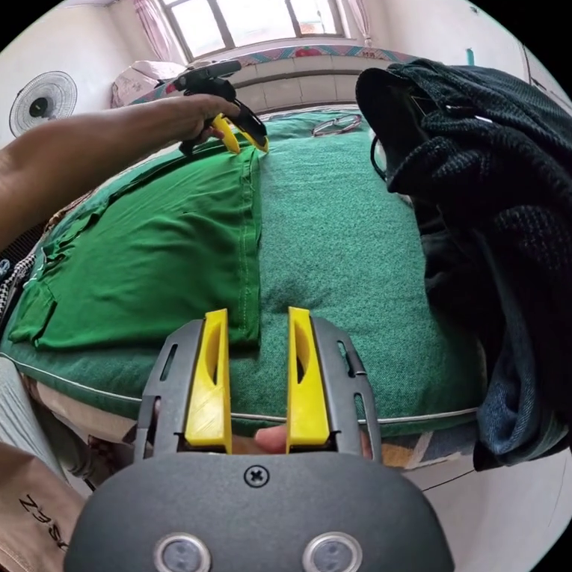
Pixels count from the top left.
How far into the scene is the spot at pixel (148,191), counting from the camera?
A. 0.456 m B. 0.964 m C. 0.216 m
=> A
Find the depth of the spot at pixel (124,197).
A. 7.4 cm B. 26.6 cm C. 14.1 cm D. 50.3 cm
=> D
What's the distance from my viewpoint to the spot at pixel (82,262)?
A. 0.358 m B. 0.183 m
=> A
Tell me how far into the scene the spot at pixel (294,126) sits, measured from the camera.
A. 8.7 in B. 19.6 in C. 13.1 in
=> B
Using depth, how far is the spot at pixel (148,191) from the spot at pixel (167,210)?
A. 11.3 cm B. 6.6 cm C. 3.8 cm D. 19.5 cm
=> D
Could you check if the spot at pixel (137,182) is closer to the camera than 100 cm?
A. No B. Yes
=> B
